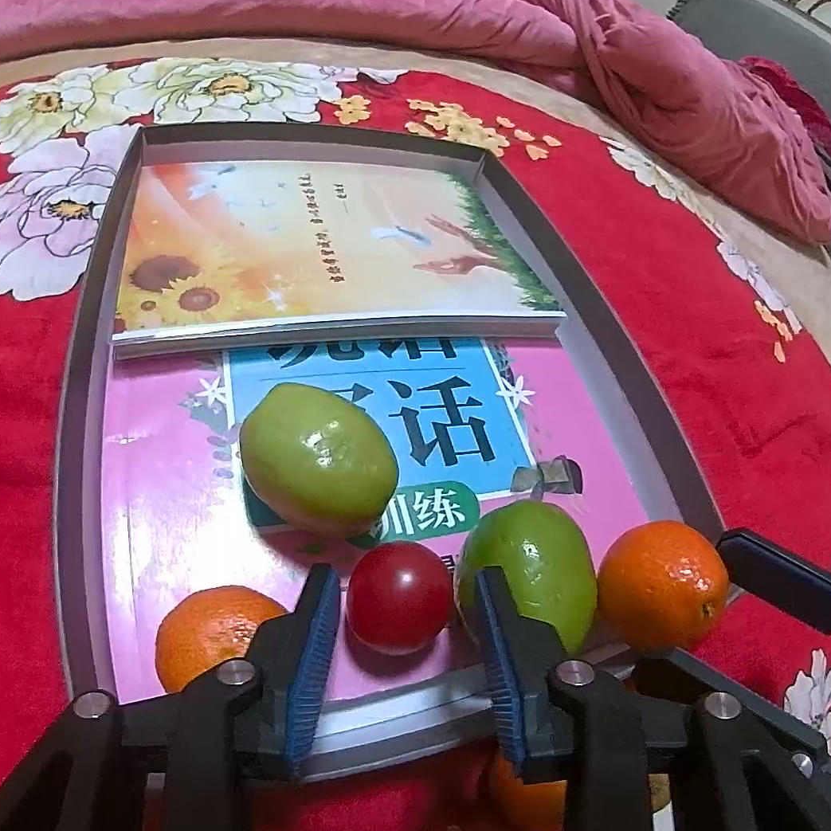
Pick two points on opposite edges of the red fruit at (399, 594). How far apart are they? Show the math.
Real span ≈ 3.2 cm
Edge pixels: (399, 541), (399, 656)
Apparent span = 656 - 541 = 115 px
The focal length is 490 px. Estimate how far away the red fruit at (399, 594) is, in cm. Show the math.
Depth = focal length * real span / apparent span = 490 * 3.2 / 115 = 13.6 cm
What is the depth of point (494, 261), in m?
0.24
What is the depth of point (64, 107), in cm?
21.9
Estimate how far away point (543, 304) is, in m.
0.23
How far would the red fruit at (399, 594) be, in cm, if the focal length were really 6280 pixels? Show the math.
Depth = focal length * real span / apparent span = 6280 * 3.2 / 115 = 174.7 cm
